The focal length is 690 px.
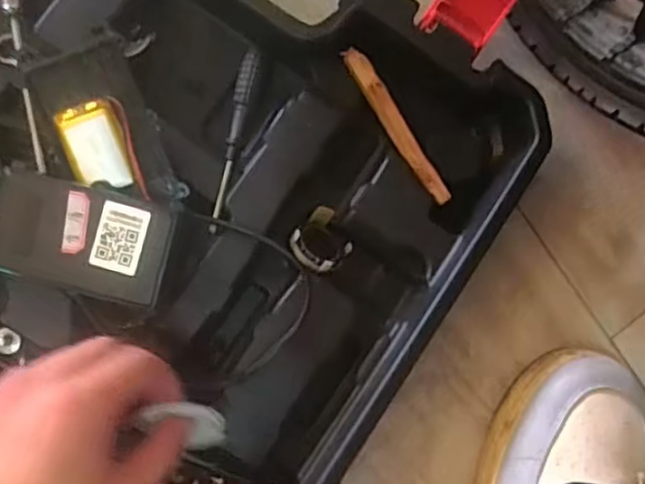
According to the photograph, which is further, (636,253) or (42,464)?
(636,253)

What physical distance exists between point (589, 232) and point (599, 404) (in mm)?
121

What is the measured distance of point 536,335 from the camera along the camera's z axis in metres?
0.455

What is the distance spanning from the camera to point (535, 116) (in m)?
0.414

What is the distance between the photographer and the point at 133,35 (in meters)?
0.416

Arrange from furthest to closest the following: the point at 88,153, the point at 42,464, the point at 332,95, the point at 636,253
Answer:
1. the point at 636,253
2. the point at 332,95
3. the point at 88,153
4. the point at 42,464

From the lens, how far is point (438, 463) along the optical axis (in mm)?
436

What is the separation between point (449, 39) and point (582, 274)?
180mm

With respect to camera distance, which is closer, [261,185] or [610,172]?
[261,185]

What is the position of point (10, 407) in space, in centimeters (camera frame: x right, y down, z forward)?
(-13.5, 7.2, 29.7)

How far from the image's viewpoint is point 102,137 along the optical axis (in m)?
0.384

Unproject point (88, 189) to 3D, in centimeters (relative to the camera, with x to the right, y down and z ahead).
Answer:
(-12.7, -2.9, 37.3)

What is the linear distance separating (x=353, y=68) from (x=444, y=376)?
0.663ft

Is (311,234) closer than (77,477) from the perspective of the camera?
No

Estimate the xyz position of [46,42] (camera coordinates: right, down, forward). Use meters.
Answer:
(-0.155, -0.112, 0.386)

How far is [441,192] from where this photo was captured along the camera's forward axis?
0.419 metres

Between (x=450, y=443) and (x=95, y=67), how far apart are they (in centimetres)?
31.3

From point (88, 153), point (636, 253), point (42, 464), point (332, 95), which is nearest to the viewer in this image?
point (42, 464)

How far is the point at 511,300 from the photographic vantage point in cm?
45.3

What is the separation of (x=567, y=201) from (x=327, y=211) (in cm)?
16.5

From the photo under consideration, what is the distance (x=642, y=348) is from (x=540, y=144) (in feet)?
0.535

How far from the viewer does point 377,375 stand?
39.9 centimetres

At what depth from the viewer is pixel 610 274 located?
0.464 metres
